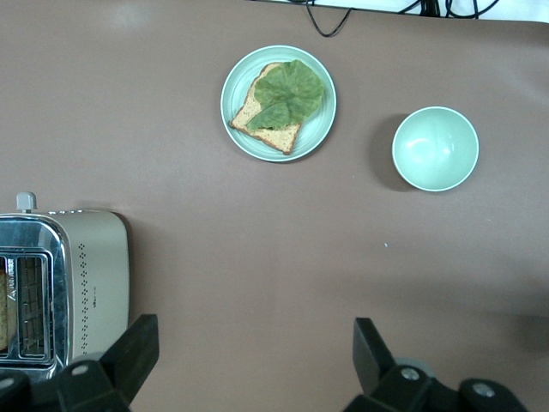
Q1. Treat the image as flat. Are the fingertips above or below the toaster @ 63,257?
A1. Below

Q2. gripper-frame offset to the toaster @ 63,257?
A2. 0.278 meters to the left, then 0.027 meters down, then 0.278 meters forward

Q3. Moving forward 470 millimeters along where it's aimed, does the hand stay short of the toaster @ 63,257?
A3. Nope

